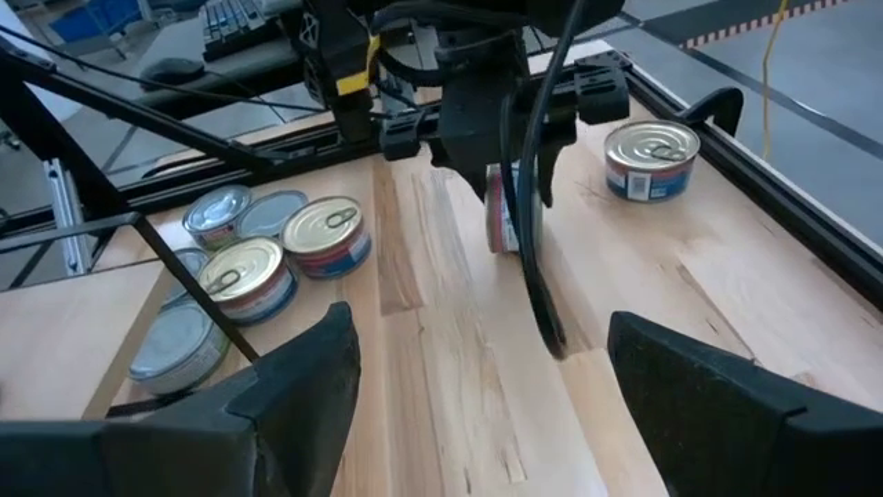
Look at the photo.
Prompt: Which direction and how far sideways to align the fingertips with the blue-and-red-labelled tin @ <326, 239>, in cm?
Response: In the left-right direction, the blue-and-red-labelled tin @ <326, 239> is displaced from the claw by 12.9 cm left.

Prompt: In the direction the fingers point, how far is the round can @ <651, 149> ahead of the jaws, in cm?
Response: The approach-axis offset between the TCP and the round can @ <651, 149> is 34.1 cm.

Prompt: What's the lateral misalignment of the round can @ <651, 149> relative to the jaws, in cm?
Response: Lining my fingers up with the round can @ <651, 149> takes a sideways move of 18.5 cm right.

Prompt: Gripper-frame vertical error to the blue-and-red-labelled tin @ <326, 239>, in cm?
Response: The TCP, moving up or down in the gripper's own frame to center on the blue-and-red-labelled tin @ <326, 239>, needs to go 8.5 cm down.

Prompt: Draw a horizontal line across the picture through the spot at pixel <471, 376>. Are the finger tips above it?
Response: Yep.

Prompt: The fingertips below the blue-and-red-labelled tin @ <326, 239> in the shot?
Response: Yep.

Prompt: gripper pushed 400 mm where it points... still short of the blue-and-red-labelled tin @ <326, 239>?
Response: nope

